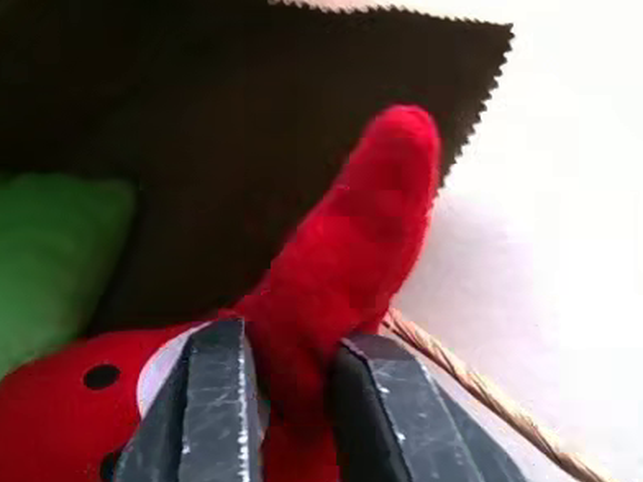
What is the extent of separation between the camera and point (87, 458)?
9.3 centimetres

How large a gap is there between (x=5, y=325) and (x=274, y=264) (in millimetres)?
76

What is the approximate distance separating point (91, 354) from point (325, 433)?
1.78 inches

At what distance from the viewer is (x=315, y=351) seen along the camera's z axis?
0.090 m

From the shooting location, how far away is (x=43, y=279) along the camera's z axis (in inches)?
5.73

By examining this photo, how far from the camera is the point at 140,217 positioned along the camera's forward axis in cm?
17.4

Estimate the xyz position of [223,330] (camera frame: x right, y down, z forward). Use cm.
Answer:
(-1.4, 1.2, 8.9)

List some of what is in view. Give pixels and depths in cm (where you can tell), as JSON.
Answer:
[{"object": "bag", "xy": [210, 90]}, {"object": "red chili plush toy", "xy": [351, 245], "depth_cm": 9.1}]

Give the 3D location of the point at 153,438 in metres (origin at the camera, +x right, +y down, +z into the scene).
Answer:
(-0.018, 0.021, 0.066)

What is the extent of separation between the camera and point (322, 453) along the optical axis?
98mm

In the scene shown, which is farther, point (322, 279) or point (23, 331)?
point (23, 331)

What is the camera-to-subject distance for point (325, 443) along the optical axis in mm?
97

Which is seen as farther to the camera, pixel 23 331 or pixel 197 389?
pixel 23 331

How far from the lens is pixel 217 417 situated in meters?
0.068

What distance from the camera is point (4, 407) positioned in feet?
0.352
